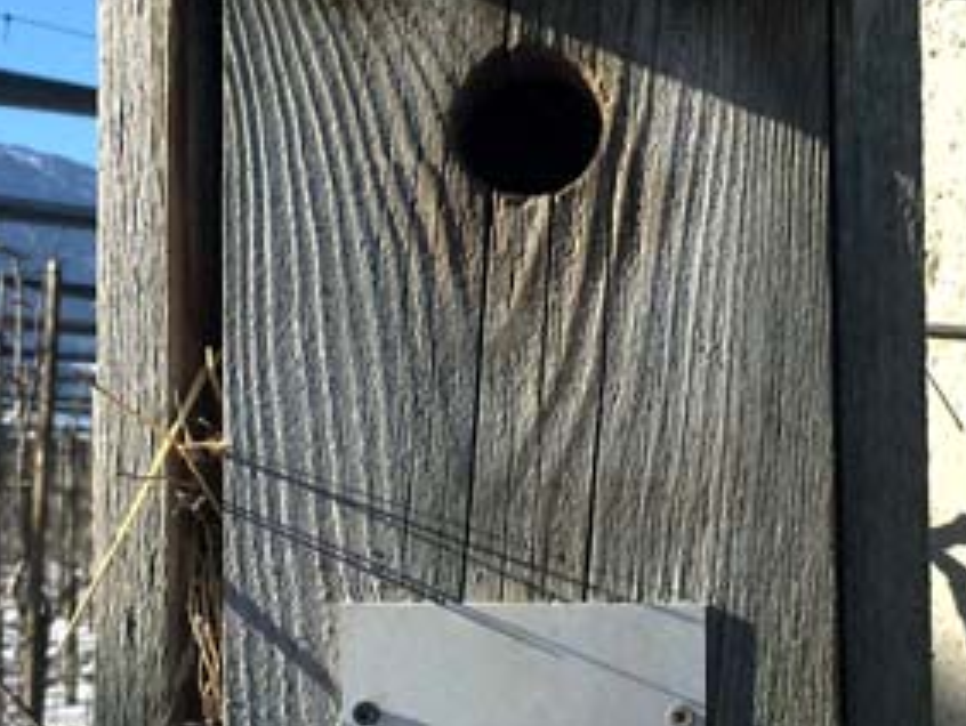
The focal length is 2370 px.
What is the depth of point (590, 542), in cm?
55.9
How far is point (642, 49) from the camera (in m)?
0.570
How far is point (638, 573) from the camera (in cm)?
55.7
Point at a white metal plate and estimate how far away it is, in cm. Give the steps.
Position in the image: (522, 717)
Opposite edges: (340, 717), (703, 720)
Apparent size = sqrt((703 - 340)**2 + (720 - 717)**2) = 363 px
Real size ~ 8.4 cm
Depth = focal length * real size / apparent size = 2370 * 8.4 / 363 = 54.8 cm
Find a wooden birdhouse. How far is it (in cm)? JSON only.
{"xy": [515, 340], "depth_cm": 56.7}
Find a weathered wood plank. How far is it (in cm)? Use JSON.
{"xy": [536, 398], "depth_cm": 56.5}
